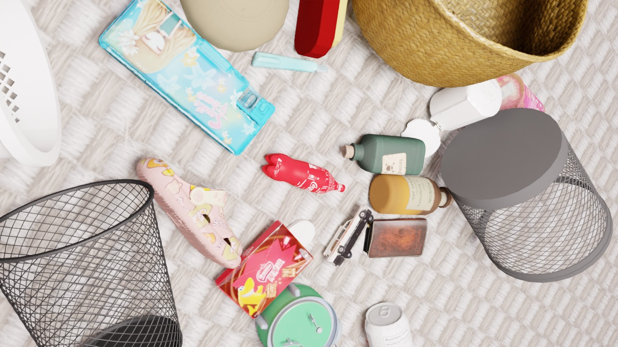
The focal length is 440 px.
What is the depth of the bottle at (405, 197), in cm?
77.0
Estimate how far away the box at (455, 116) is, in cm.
74.9
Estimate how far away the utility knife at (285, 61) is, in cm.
65.7
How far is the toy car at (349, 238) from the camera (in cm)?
74.2
